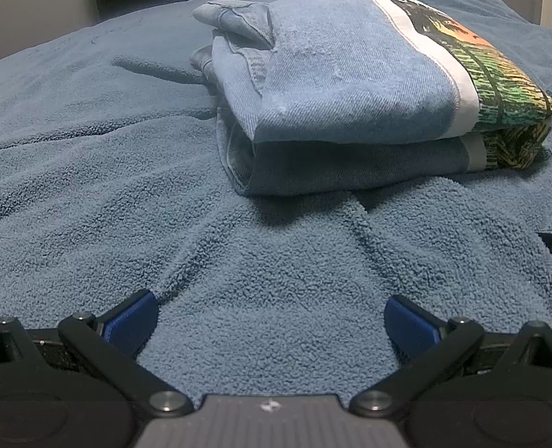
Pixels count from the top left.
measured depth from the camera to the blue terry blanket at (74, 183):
0.204 metres
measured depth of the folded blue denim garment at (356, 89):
0.173 metres
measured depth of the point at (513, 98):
0.183 metres
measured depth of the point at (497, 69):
0.193 metres
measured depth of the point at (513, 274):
0.146 metres
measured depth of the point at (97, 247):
0.168 metres
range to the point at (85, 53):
0.497 metres
